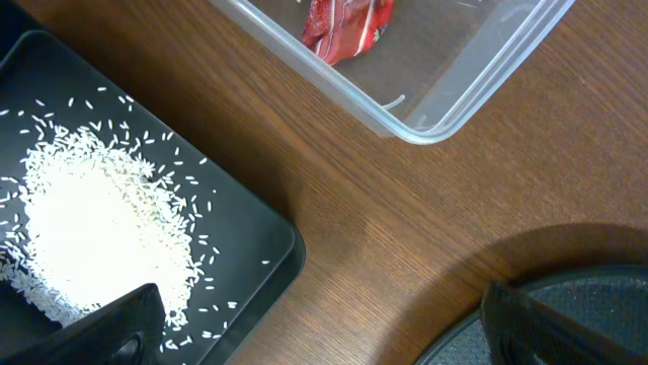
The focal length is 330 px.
(1) What's the planar correction from the current tool axis to the shallow black tray seen at 46,74? Roughly is fine. Tell me briefly.
Solution: The move is 8 inches left and 2 inches up.
(2) How far apart are the jaw tips and the red snack wrapper seen at 347,21? Roughly is fine. Tell me briefly.
Solution: The gap is 7 inches.
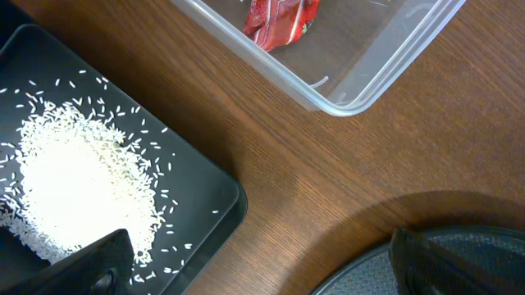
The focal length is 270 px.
(3) What's the planar correction from the current tool axis to the black tray seen at 37,60? Roughly is fine. Tell me briefly.
Solution: The move is 8 inches left and 2 inches up.
